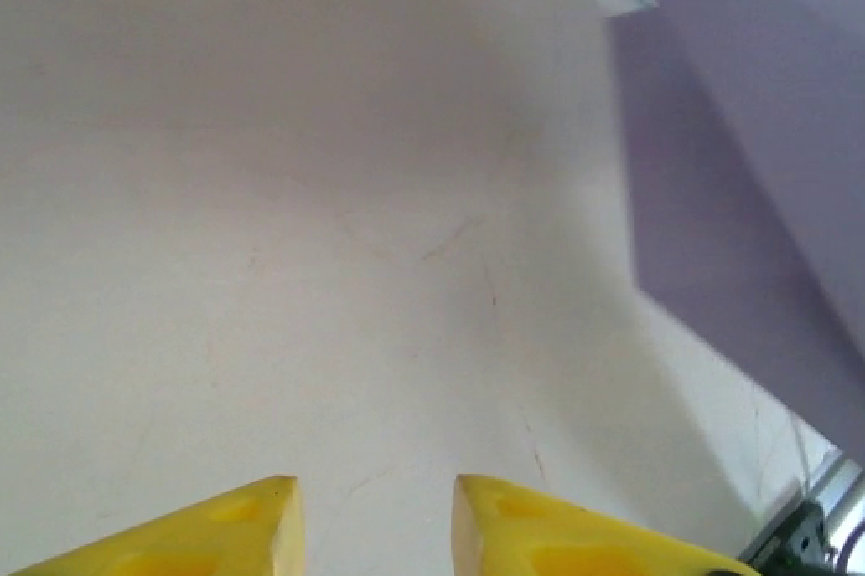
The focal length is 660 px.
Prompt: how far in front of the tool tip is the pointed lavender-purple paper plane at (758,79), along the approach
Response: Looks like 12.0 centimetres.

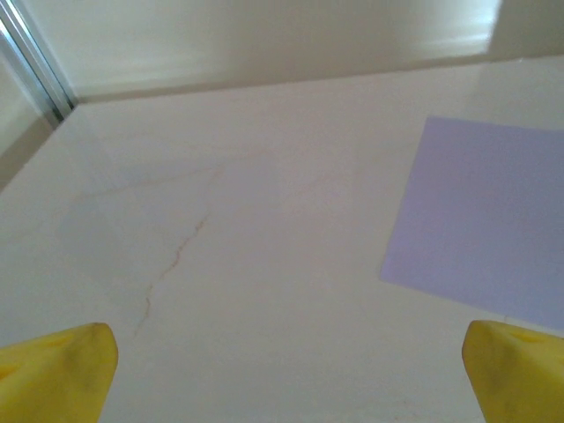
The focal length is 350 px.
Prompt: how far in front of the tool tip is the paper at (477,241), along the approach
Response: Looks like 12.7 centimetres.

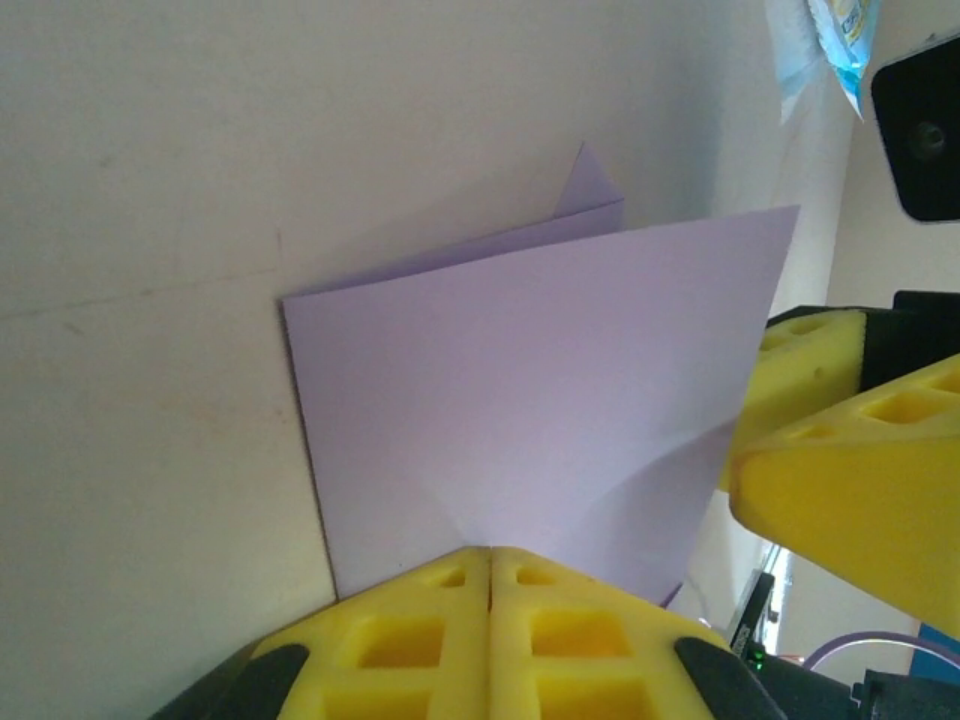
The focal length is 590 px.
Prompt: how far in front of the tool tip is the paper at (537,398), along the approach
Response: Looks like 1.9 centimetres.

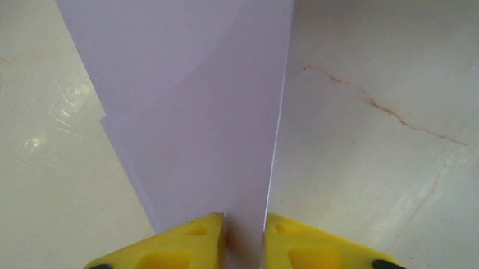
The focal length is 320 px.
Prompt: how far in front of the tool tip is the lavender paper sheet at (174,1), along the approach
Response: Looks like 4.9 centimetres.

